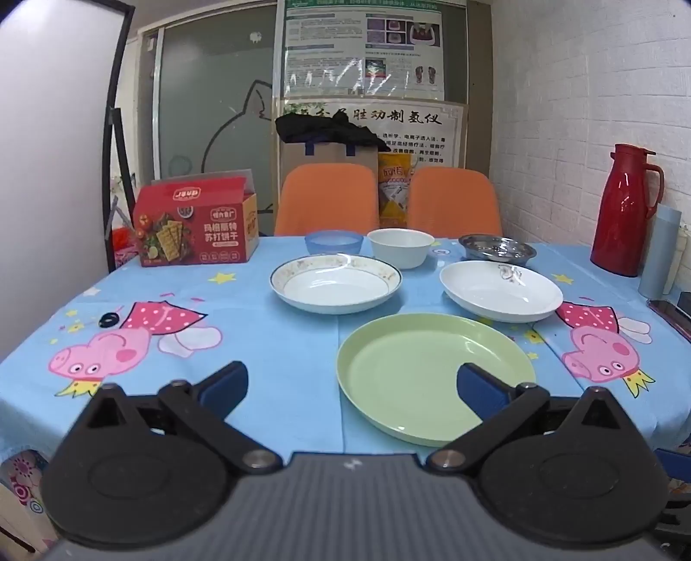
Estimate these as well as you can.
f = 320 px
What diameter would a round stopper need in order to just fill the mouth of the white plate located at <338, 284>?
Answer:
About 16 centimeters
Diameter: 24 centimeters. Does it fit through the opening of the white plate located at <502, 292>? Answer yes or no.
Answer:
No
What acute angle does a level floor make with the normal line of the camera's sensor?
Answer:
About 23 degrees
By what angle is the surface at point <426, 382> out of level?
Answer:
About 0 degrees
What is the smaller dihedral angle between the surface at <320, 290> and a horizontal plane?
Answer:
About 4 degrees
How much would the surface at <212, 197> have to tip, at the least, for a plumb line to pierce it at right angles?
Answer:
About 47 degrees
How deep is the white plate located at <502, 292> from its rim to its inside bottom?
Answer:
About 3 centimeters
